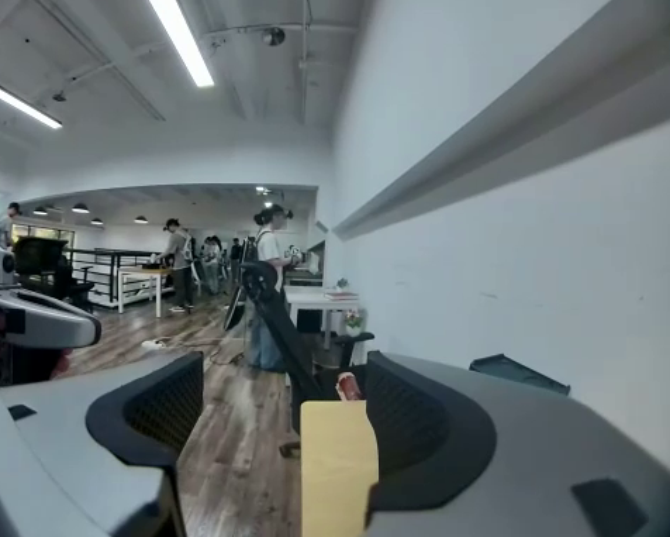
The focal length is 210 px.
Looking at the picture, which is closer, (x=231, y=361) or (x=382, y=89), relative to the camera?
(x=382, y=89)

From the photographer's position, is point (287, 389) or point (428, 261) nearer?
point (428, 261)

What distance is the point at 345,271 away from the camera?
2.54 m

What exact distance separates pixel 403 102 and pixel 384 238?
0.89m

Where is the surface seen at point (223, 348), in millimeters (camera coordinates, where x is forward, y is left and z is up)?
(2040, 1171, -903)

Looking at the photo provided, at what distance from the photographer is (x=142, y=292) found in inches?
118.31

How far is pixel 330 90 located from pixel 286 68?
588 millimetres

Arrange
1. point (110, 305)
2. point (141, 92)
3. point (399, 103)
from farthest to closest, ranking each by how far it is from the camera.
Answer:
1. point (110, 305)
2. point (141, 92)
3. point (399, 103)

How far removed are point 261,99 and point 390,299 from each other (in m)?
2.92

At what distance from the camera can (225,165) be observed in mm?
2455

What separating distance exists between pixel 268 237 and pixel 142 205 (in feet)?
13.43

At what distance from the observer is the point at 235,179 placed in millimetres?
2496

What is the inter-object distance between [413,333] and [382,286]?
0.49 m

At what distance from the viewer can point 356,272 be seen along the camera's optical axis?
83.49 inches

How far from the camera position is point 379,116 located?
1147mm

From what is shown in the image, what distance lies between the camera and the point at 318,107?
2397 millimetres

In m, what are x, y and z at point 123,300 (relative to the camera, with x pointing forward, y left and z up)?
(2.265, 3.184, -0.595)

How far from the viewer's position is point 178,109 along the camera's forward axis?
2.10 meters

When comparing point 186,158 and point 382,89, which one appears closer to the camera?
point 382,89

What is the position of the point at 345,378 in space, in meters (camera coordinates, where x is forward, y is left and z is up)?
(1.013, -0.066, -0.537)

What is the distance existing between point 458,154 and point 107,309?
4.39 meters

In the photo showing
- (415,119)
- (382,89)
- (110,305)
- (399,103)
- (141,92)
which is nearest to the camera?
(415,119)

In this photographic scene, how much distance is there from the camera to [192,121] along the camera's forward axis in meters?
2.29
